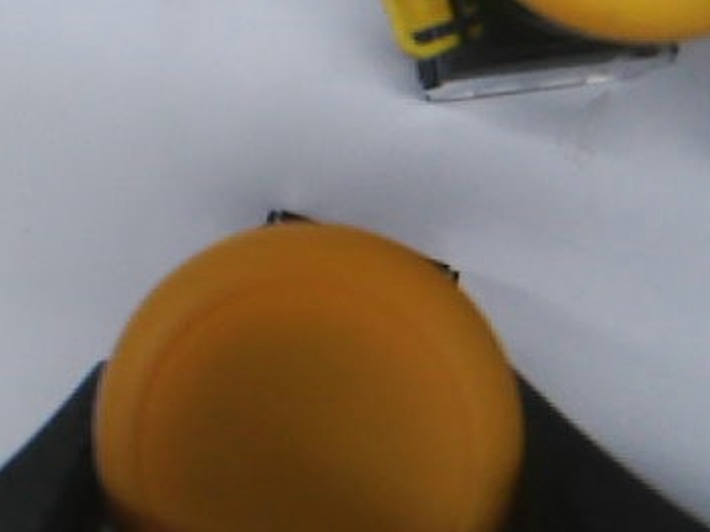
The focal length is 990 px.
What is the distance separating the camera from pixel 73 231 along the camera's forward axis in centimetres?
16.1

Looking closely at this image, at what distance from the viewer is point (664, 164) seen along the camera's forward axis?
0.531 feet

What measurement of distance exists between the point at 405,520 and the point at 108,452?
27 millimetres

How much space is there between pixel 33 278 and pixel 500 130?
80 mm

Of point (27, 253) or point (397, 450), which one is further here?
point (27, 253)

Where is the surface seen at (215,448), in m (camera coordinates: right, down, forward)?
(-0.012, 0.016, 0.088)

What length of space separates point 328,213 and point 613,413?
0.06 metres

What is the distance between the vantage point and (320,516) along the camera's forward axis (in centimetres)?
8.7

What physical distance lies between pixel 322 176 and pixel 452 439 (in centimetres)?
7.9

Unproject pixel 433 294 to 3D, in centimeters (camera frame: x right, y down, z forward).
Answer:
(0.7, 0.3, 9.2)

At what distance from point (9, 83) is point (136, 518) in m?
0.10

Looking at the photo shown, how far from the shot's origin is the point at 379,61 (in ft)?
0.53

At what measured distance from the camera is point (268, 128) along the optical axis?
16.1 centimetres

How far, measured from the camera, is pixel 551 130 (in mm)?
161

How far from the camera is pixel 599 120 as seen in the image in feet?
0.53

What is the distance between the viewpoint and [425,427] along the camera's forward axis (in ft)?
0.29

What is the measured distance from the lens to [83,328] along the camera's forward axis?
0.16m

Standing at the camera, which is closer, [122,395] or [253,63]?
[122,395]

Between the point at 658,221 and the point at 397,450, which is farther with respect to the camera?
the point at 658,221

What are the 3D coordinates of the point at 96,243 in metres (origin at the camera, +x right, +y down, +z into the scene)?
(-0.043, -0.004, 0.161)
